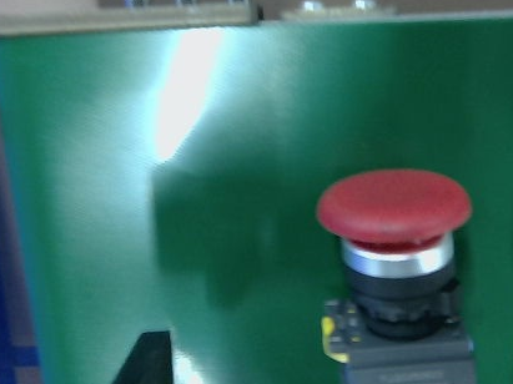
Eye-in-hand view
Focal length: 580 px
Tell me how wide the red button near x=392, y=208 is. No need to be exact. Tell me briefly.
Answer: The red button near x=392, y=208 is approximately 1 in in width.
